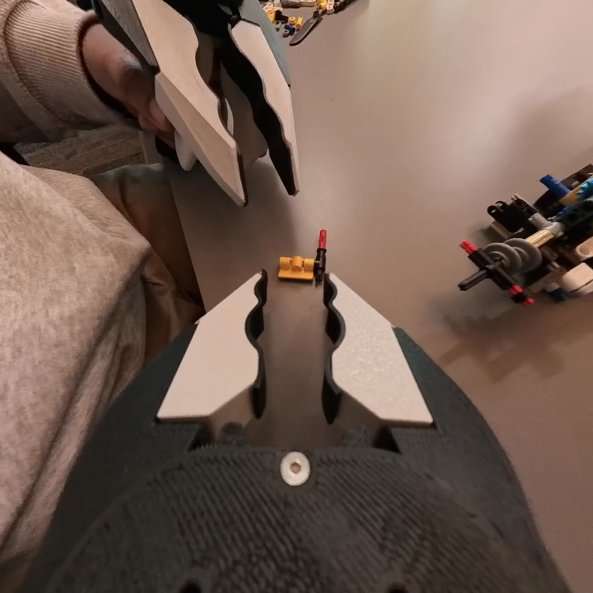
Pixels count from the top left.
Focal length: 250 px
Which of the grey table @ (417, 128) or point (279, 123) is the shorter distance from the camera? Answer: Point (279, 123).
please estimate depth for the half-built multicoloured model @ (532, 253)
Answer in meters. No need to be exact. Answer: It's about 0.12 m away.
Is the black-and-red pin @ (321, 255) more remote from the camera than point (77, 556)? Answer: yes
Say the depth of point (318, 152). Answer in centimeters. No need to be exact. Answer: Around 22 cm.
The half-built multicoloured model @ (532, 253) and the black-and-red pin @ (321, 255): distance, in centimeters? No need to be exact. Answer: approx 11 cm
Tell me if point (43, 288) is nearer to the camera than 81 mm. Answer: no
